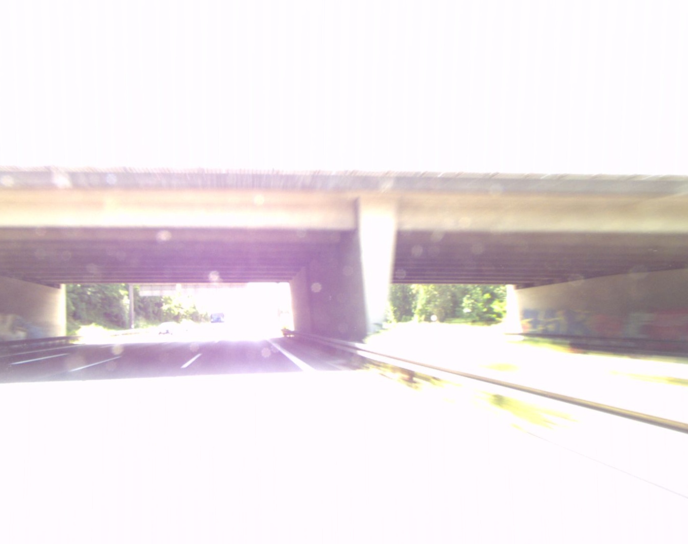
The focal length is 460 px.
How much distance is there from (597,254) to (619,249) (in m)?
0.99

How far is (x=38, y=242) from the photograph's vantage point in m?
16.6

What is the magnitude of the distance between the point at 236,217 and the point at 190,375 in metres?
6.06

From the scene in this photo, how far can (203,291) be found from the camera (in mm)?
62205

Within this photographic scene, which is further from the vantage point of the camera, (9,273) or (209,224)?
(9,273)

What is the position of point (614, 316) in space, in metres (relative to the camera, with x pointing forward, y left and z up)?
(36.93, -18.06, -3.35)

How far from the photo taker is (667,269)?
34985 mm

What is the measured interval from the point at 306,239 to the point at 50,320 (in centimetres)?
2698

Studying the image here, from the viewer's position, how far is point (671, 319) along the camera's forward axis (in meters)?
32.8

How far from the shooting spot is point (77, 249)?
64.0 feet

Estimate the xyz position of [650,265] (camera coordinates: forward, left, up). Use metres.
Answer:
(34.40, -18.55, 0.10)

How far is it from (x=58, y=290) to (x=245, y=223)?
2876cm

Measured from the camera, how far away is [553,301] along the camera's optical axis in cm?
4328

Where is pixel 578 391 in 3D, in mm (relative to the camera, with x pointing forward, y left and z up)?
(8557, -3748, -2029)

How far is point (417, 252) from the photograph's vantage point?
24.2m

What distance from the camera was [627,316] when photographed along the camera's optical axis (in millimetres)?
35885

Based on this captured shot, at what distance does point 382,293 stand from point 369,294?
472mm

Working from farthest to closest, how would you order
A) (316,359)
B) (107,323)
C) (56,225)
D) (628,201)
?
1. (107,323)
2. (628,201)
3. (316,359)
4. (56,225)

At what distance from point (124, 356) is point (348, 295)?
11193 mm

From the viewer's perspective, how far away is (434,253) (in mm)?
24632

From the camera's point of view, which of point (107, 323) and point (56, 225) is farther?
point (107, 323)

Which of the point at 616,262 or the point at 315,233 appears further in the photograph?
the point at 616,262

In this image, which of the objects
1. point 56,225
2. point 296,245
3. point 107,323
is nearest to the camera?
point 56,225
